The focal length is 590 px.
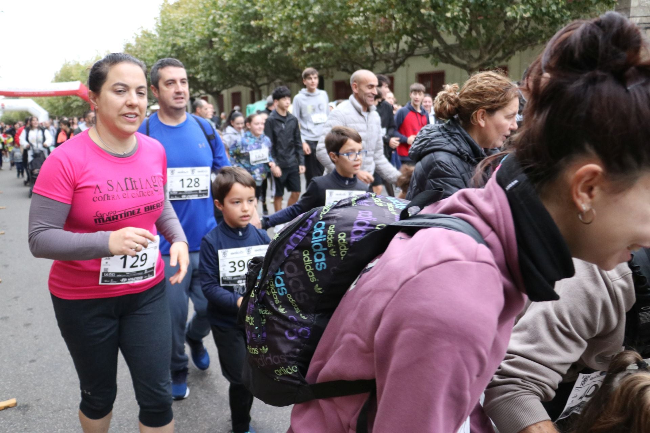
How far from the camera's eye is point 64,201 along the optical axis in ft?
7.38

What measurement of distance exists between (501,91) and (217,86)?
113ft

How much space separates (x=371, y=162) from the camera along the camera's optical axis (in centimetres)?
617

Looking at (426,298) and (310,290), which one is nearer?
(426,298)

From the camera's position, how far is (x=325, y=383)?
1114mm

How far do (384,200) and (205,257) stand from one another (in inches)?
81.1

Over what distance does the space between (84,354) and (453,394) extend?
1.96 meters

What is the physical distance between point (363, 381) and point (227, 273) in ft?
6.98

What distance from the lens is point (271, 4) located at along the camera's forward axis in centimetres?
2117

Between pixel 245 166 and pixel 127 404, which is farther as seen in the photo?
pixel 245 166

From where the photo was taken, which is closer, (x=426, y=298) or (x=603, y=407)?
(x=426, y=298)

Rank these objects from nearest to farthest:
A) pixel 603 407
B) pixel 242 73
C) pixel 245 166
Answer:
pixel 603 407, pixel 245 166, pixel 242 73

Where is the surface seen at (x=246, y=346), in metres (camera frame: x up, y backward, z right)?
(-0.29, -1.30, -0.17)

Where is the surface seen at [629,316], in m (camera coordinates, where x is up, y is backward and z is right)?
(-0.27, -1.59, 0.83)

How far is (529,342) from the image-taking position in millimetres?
1529

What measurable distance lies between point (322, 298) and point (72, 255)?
1439mm

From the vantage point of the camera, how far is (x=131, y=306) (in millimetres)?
2496

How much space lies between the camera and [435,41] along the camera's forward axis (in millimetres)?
21469

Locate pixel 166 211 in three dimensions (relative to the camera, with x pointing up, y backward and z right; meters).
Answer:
(0.02, -2.83, -0.77)

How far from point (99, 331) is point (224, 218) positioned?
1.05 metres

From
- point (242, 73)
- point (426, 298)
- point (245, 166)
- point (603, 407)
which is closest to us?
point (426, 298)

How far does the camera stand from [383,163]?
20.0 ft

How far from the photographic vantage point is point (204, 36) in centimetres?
2884
